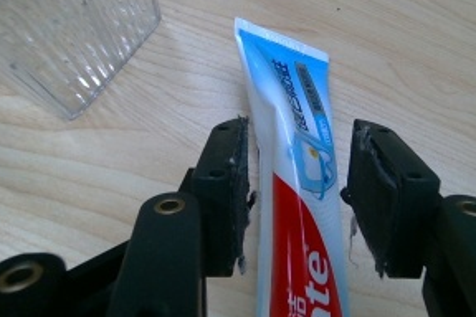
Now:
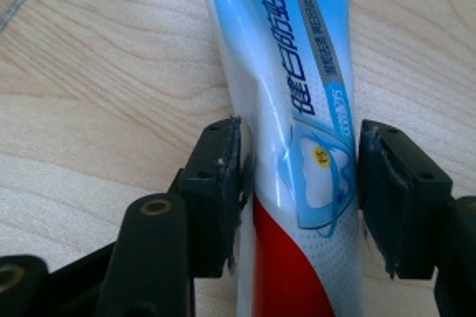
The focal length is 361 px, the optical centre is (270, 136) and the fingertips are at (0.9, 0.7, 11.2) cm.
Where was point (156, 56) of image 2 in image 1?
[200, 105]
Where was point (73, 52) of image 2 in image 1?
[147, 102]
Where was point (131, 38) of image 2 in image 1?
[185, 94]
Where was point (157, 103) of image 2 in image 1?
[201, 134]
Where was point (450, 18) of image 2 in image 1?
[396, 81]
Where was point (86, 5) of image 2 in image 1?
[156, 74]
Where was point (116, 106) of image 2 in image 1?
[174, 136]
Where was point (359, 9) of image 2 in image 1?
[335, 75]
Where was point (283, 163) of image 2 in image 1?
[289, 154]
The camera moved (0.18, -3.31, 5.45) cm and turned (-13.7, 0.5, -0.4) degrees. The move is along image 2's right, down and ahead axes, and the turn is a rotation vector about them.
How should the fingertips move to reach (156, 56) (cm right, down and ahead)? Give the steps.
Same point in image 1: (200, 105)
Lens distortion: small
Corrected for the turn = (200, 105) rotated by (13.7, -0.5, 0.4) degrees = (194, 14)
Parallax in y = 14 - 56 = -42 px
Pixels from centre = 14 - 136 = -122 px
Depth = (focal length * move down - pixels from centre * move ahead) / parallax = (361 * (-3.31) - (-122) * 5.45) / (-42) = (-1194.91 - (-664.9)) / (-42) = -530.01 / (-42) = 12.6 cm
Right of the camera = (x - centre x) * depth / focal length = (156 - 270) * 12.6 / 361 = -4.0 cm
Down from the camera = (y - centre y) * depth / focal length = (56 - 136) * 12.6 / 361 = -2.8 cm
Offset = (right, down, depth) - fingertips = (-4.0, -2.8, 12.6) - (0.9, 0.7, 11.2) = (-4.9, -3.5, 1.4) cm
Between the fingers? no
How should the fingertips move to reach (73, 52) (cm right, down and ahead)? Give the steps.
Same point in image 1: (147, 102)
Lens distortion: small
Corrected for the turn = (147, 102) rotated by (13.7, -0.5, 0.4) degrees = (137, 10)
Parallax in x = 137 - 73 = 64 px
Pixels from centre = 137 - 270 = -133 px
Depth = (focal length * move right - pixels from centre * move ahead) / parallax = (361 * 0.18 - (-133) * 5.45) / 64 = (64.98 - (-724.85)) / 64 = 789.83 / 64 = 12.3 cm
Right of the camera = (x - centre x) * depth / focal length = (73 - 270) * 12.3 / 361 = -6.7 cm
Down from the camera = (y - centre y) * depth / focal length = (52 - 136) * 12.3 / 361 = -2.9 cm
Offset = (right, down, depth) - fingertips = (-6.7, -2.9, 12.3) - (0.9, 0.7, 11.2) = (-7.6, -3.6, 1.1) cm
Between the fingers? no
